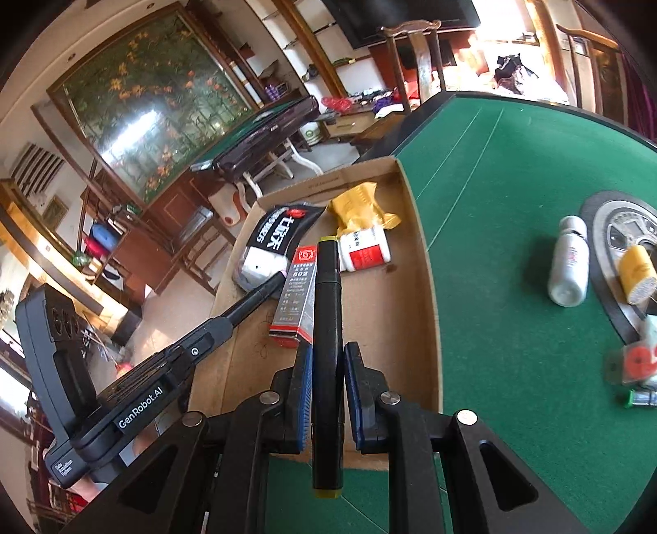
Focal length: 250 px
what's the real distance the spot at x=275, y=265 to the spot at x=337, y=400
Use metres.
0.163 metres
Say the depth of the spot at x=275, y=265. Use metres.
0.240 metres
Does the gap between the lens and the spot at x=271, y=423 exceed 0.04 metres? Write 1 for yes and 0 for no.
1
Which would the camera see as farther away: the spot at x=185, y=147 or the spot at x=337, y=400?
the spot at x=185, y=147
